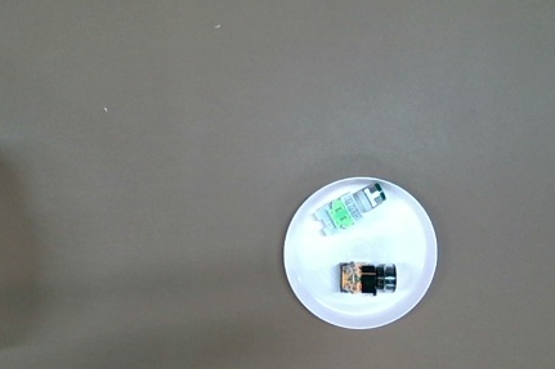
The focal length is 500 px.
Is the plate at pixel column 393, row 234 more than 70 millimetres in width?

Yes

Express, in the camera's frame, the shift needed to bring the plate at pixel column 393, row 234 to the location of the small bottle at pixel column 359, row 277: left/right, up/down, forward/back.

Left by 44 millimetres; down by 51 millimetres; back by 21 millimetres

